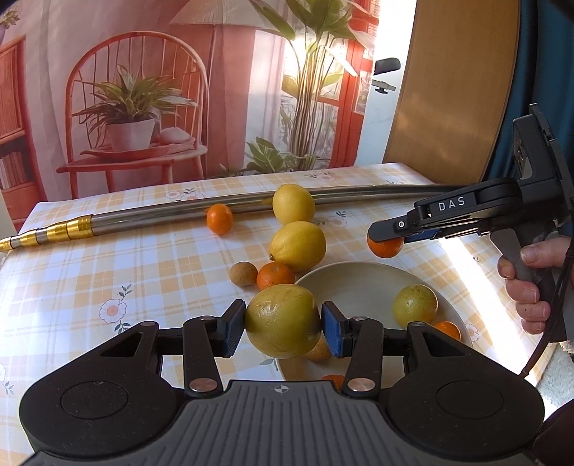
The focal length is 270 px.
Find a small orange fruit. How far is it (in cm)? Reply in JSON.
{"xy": [220, 215], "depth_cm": 32.7}
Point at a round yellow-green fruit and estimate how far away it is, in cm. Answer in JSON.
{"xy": [282, 316], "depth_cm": 13.2}
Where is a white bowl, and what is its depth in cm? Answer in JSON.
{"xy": [361, 288], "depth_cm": 28.2}
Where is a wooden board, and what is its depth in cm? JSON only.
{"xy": [459, 70], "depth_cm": 49.1}
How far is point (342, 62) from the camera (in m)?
0.66
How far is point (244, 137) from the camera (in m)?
0.73
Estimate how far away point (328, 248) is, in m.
0.35
